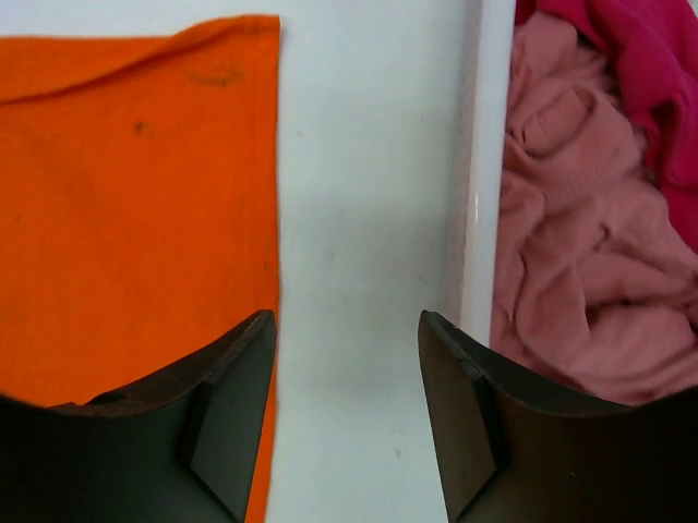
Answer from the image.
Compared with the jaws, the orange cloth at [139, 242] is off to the left.
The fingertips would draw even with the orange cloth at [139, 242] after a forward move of 8.1 cm.
